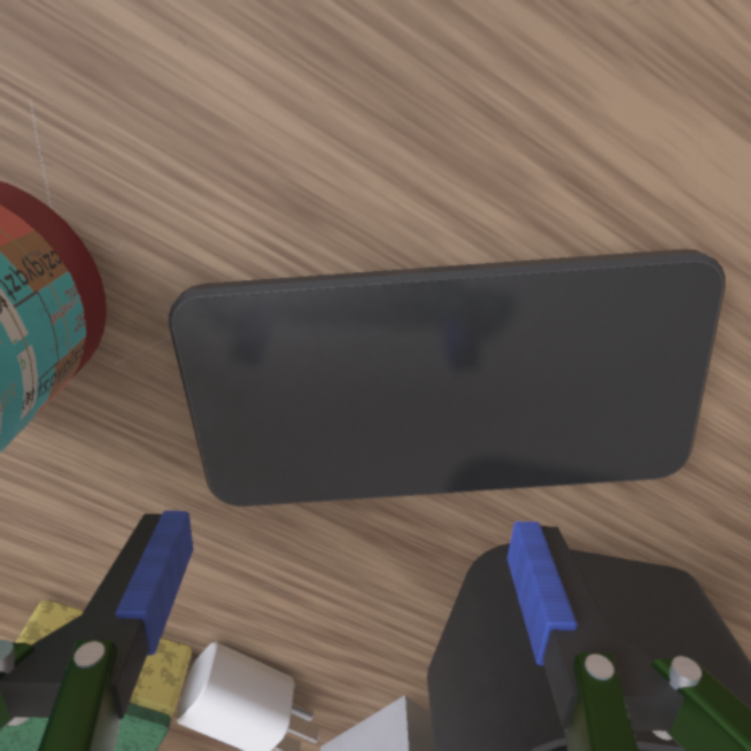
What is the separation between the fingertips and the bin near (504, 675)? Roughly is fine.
8 cm.
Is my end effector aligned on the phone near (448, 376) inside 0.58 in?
nope
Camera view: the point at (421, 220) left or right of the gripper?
Right, I think.
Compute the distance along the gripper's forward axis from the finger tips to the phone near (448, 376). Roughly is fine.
5 cm along the approach axis.
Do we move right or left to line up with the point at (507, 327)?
That's right.
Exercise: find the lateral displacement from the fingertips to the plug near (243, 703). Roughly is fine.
I'd say 4 cm to the left.
